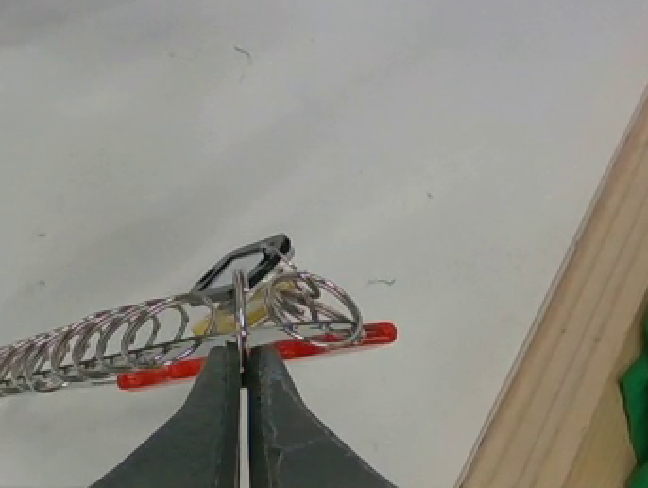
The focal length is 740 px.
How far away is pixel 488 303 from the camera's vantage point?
1.361 ft

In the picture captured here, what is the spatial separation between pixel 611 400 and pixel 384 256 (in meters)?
0.165

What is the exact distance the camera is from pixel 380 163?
396 mm

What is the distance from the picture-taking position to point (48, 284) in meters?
0.305

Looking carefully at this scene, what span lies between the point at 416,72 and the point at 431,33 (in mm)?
28

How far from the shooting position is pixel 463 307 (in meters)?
0.407

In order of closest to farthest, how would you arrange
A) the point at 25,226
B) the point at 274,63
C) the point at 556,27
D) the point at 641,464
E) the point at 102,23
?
the point at 25,226 < the point at 102,23 < the point at 274,63 < the point at 641,464 < the point at 556,27

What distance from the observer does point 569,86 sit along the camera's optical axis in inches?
18.62

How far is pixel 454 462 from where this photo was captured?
386mm

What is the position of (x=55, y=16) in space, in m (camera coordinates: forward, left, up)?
(0.326, 0.121, 0.103)

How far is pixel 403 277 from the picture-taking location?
0.391 meters

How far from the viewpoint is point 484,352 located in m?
0.408

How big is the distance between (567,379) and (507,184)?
11.9cm

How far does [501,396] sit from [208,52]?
0.780ft

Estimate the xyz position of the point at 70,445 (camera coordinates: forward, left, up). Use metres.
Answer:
(0.297, 0.106, -0.084)

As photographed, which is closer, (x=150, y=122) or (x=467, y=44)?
(x=150, y=122)

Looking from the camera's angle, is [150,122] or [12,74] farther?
[150,122]

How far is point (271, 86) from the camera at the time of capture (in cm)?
37.3

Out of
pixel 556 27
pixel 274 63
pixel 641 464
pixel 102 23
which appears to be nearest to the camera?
pixel 102 23

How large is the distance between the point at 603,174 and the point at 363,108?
17.2cm

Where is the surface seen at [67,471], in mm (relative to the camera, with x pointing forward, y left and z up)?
(295, 107, -95)

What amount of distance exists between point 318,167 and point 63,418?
0.174 metres

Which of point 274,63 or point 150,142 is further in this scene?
point 274,63
